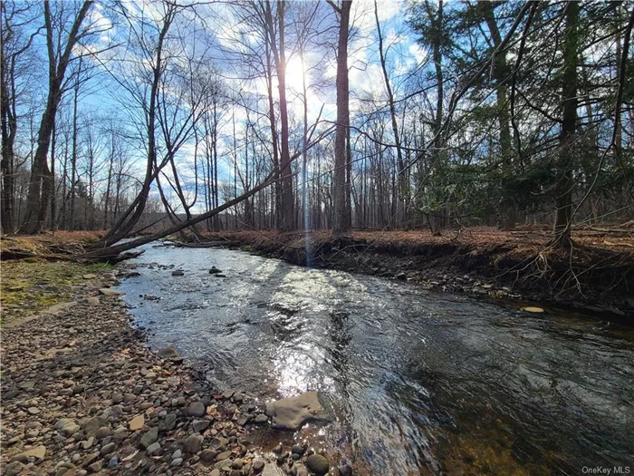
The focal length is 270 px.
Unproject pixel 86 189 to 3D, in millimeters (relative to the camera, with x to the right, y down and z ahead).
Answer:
(-25414, -5292, 29609)

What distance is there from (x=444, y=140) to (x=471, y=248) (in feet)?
18.2

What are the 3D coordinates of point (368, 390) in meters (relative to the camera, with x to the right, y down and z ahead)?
(0.47, 1.41, 2.48)

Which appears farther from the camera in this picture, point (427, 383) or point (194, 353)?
point (194, 353)

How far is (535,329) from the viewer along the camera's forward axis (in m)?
3.70

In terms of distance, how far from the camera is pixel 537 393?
2.44 m

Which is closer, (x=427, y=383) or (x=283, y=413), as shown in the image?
(x=283, y=413)

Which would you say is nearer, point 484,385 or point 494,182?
point 484,385

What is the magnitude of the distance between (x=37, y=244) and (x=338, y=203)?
28.2ft

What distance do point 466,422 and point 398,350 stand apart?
119 cm

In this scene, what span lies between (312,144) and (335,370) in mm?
2431

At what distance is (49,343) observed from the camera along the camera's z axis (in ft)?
9.52

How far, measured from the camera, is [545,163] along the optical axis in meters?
3.65

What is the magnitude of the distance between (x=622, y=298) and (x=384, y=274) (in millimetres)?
4386

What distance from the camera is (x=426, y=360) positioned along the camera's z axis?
3.02 meters

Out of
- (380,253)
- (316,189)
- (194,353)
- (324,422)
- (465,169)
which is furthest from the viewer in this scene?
(316,189)

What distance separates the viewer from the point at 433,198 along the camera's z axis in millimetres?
4082

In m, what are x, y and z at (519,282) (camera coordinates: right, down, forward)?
(3.95, 0.87, 5.25)

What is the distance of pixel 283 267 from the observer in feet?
29.6

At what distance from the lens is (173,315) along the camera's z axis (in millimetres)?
4312

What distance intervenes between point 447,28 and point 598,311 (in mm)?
5201

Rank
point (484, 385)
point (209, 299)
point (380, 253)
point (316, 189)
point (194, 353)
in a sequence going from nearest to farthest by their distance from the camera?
point (484, 385)
point (194, 353)
point (209, 299)
point (380, 253)
point (316, 189)

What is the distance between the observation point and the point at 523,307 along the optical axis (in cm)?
456
